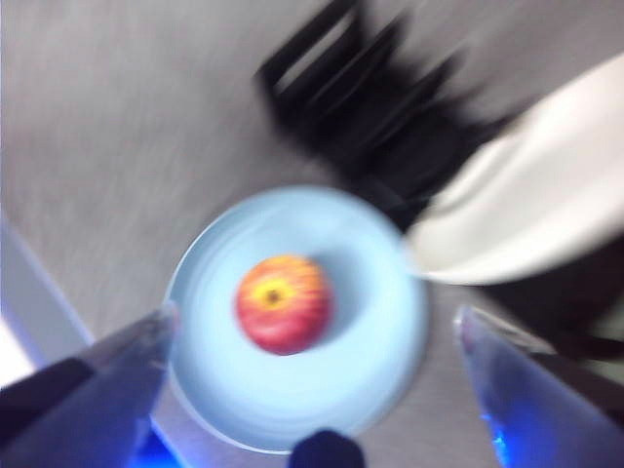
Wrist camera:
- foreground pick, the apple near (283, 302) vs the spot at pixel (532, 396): The spot at pixel (532, 396)
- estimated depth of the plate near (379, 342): 336 millimeters
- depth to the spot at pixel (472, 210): 265 millimeters
